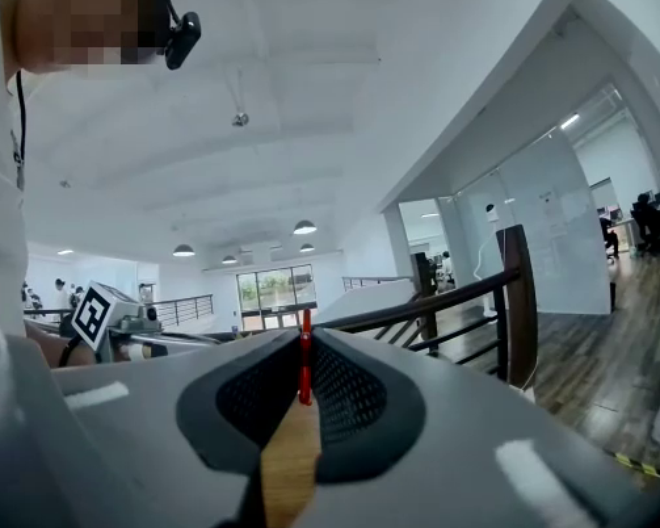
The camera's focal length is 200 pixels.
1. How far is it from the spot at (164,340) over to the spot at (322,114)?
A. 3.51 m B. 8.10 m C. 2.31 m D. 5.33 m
A.
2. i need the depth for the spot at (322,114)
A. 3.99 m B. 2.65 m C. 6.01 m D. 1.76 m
B.
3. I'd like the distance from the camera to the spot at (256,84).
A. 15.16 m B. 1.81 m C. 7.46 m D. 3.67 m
B.
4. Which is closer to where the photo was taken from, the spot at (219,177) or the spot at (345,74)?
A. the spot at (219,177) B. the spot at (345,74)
B.
